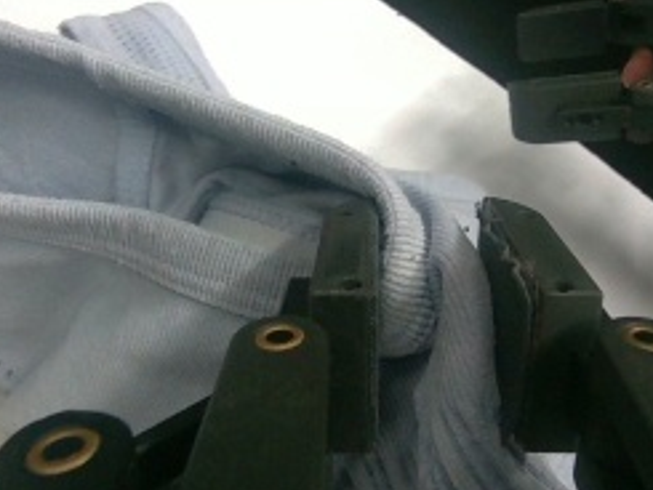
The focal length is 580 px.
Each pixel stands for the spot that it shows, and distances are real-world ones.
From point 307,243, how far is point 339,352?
0.05 m

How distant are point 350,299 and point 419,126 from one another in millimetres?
261

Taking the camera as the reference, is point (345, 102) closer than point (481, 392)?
No

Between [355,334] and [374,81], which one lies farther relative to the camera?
[374,81]

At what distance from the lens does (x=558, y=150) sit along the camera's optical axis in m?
0.35

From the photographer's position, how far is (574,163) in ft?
1.16

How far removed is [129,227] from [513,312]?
0.08 metres

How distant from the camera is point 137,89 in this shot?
0.454 feet

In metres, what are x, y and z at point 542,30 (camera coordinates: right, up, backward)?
(0.108, 0.107, -0.277)

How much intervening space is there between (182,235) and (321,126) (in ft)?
0.61

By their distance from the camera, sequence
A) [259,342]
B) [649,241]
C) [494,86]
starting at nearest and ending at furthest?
[259,342]
[649,241]
[494,86]

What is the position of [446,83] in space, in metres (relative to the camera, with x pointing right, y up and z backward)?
(0.076, 0.102, -0.358)

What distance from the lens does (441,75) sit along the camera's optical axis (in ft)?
1.19

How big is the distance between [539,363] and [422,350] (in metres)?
0.03

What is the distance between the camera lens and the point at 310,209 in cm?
13.8

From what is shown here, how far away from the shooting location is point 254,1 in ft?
1.13

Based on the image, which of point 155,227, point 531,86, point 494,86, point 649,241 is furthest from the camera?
point 494,86

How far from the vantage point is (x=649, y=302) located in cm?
29.9

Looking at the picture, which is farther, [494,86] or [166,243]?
[494,86]

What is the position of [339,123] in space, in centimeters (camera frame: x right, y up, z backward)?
(0.8, 6.4, -30.4)

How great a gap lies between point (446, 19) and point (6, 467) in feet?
1.47

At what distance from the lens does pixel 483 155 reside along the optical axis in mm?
326

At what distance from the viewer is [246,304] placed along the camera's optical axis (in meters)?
0.12
